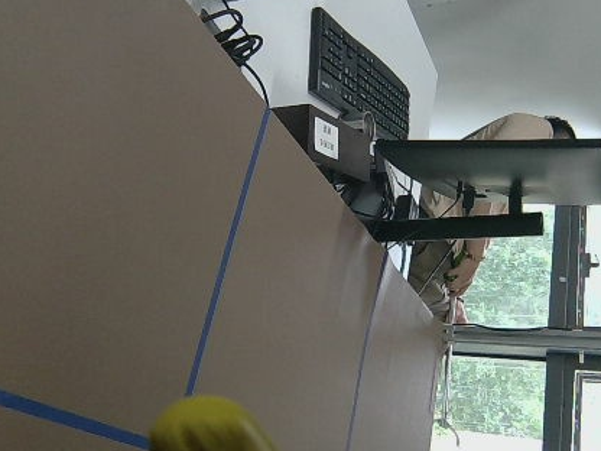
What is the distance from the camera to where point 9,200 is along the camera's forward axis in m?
0.48

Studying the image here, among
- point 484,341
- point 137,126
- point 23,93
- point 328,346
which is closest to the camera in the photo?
point 23,93

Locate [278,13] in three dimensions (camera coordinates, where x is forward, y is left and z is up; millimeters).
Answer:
(1017, 33, 317)

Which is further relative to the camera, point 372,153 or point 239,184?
point 372,153

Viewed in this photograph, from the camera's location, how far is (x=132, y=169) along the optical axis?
1.930 feet

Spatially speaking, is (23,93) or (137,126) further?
(137,126)

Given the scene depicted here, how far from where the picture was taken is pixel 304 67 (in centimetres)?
108.9

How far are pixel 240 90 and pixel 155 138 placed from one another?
157mm

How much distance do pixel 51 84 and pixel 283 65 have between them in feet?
1.84

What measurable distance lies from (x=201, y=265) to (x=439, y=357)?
831 mm

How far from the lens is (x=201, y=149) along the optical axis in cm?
67.6

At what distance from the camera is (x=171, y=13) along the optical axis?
64.0 cm

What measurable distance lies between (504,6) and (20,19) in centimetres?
204.5

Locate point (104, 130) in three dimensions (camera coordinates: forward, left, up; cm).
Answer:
(56.2, 16.2, 7.8)

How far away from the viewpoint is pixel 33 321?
495 millimetres

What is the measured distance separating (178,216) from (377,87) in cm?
78.2

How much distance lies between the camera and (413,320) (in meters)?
1.24

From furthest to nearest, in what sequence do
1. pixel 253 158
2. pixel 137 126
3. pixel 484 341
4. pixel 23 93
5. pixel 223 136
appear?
pixel 484 341 > pixel 253 158 > pixel 223 136 > pixel 137 126 > pixel 23 93

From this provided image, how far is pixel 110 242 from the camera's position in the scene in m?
0.56

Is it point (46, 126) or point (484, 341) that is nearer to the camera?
point (46, 126)

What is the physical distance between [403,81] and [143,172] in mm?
1018

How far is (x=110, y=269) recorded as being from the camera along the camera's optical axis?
22.17 inches

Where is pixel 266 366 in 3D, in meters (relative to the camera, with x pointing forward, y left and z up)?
(0.776, 0.039, -0.164)
